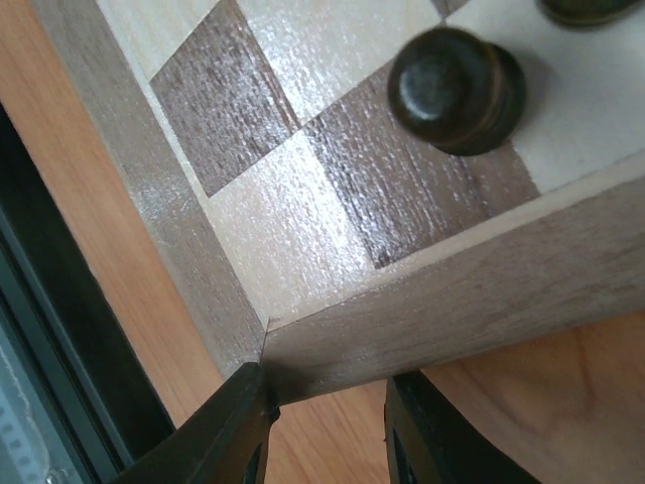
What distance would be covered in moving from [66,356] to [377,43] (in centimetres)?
20.7

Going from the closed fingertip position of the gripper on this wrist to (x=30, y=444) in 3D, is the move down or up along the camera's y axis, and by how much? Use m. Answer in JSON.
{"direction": "down", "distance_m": 0.084}

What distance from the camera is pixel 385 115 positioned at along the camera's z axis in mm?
65

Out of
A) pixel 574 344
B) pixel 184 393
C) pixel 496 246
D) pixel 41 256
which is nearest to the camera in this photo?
pixel 496 246

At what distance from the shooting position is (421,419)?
2.46 inches

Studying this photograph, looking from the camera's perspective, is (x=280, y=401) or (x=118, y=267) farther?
(x=118, y=267)

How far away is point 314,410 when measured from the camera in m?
0.12

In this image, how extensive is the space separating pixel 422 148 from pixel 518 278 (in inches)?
1.00

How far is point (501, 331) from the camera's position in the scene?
0.07 m

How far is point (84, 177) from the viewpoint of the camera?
0.493 feet

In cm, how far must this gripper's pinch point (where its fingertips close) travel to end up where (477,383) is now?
3.7

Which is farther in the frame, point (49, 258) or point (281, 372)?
point (49, 258)

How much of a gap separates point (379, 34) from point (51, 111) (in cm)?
14.4

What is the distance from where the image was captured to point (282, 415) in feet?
0.43

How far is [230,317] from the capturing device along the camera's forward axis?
0.303 ft

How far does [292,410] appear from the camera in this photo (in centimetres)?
12.8

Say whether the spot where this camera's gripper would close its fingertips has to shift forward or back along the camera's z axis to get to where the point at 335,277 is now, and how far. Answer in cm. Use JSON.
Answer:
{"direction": "back", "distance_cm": 1.9}

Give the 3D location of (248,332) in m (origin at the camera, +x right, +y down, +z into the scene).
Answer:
(-0.017, 0.021, 0.091)

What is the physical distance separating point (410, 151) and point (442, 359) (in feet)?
0.12

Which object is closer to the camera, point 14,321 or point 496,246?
point 496,246

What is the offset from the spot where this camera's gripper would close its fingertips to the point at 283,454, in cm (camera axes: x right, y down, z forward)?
(-1.4, 3.9, 3.9)

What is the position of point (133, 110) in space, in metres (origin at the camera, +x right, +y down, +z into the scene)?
(-0.044, -0.031, 0.092)

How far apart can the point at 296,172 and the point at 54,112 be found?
128 mm

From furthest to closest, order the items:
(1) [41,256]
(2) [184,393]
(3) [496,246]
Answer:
(1) [41,256] → (2) [184,393] → (3) [496,246]

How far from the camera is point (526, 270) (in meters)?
0.06

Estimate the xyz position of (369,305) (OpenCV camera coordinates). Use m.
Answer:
(0.009, 0.012, 0.075)

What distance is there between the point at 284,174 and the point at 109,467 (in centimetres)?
19.8
